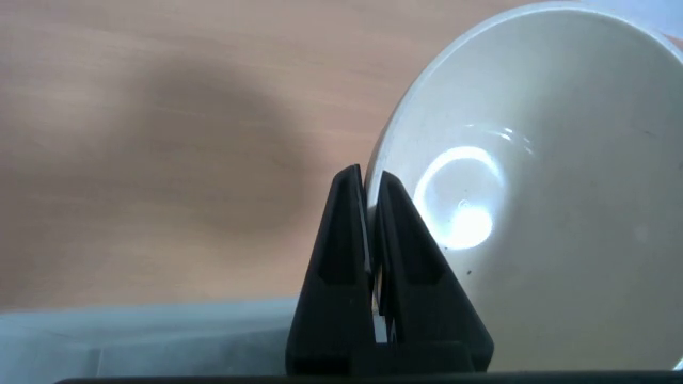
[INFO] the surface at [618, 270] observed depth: 15 cm
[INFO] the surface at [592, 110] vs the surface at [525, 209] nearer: The surface at [592, 110]
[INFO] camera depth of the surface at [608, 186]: 16 cm
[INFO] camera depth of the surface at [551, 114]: 16 cm
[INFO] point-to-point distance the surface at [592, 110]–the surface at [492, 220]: 7 cm
